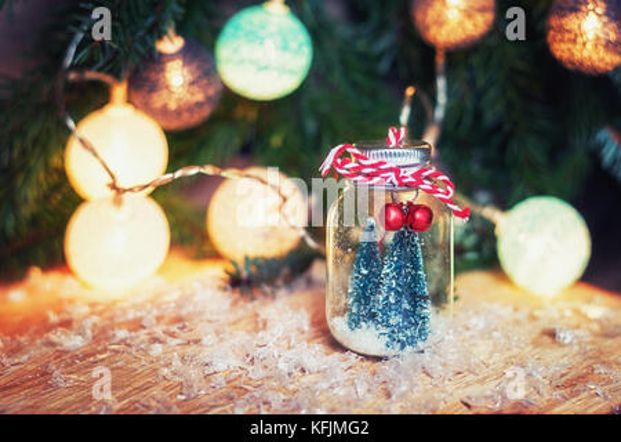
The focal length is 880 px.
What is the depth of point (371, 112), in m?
0.70
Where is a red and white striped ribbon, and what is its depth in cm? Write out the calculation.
Location: (392, 176)
Edge pixels: (327, 156), (468, 207)
Size in pixels = √((468 - 327)² + (207 - 156)²) = 150 px
Real size ≈ 8.4 cm
Distance from the camera = focal length × real size / size in pixels = 880 × 8.4 / 150 = 49.3 cm
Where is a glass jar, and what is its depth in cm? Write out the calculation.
Location: (387, 263)
Edge pixels: (381, 354), (395, 149)
Size in pixels = √((395 - 381)² + (354 - 149)²) = 205 px
Real size ≈ 11.7 cm
Distance from the camera = focal length × real size / size in pixels = 880 × 11.7 / 205 = 50.2 cm
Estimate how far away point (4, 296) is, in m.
0.62
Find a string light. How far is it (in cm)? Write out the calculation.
Location: (540, 243)
Edge pixels: (458, 195), (581, 275)
Size in pixels = √((581 - 458)² + (275 - 195)²) = 147 px
Real size ≈ 9.9 cm
Distance from the camera = focal length × real size / size in pixels = 880 × 9.9 / 147 = 59.3 cm
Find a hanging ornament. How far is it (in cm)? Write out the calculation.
Location: (116, 148)
Edge pixels: (71, 183), (152, 119)
Size in pixels = √((152 - 71)² + (183 - 119)²) = 103 px
Real size ≈ 6.9 cm
Distance from the camera = focal length × real size / size in pixels = 880 × 6.9 / 103 = 59.0 cm
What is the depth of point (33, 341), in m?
0.54
